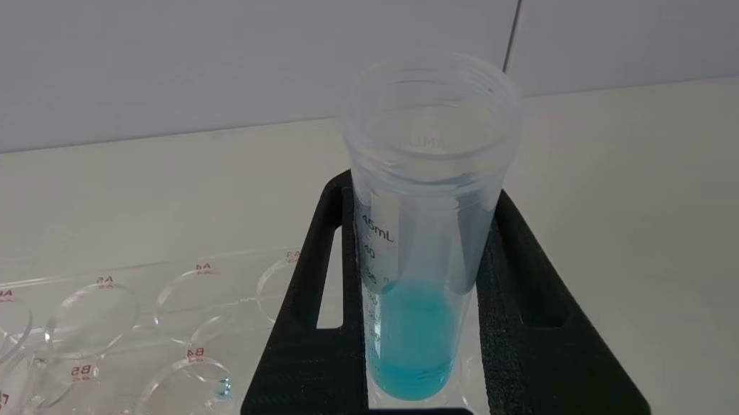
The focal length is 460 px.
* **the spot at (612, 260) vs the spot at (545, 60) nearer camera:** The spot at (612, 260)
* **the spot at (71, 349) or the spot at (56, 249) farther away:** The spot at (56, 249)
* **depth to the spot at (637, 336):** 243 mm
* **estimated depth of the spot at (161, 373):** 228 mm
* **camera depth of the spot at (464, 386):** 222 mm
